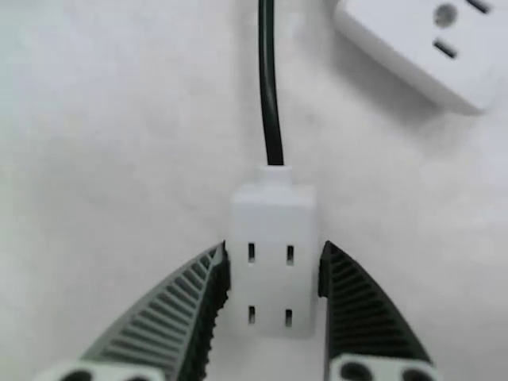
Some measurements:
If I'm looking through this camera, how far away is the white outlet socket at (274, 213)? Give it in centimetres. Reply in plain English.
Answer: Relative to the camera, the white outlet socket at (274, 213) sits at a depth of 10.8 centimetres.
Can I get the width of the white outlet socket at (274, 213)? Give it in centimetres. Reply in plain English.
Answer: To fit around the white outlet socket at (274, 213), the fingers should spread 2.9 centimetres.
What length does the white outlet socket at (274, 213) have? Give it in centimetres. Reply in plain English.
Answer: The length of the white outlet socket at (274, 213) is about 5.5 centimetres.
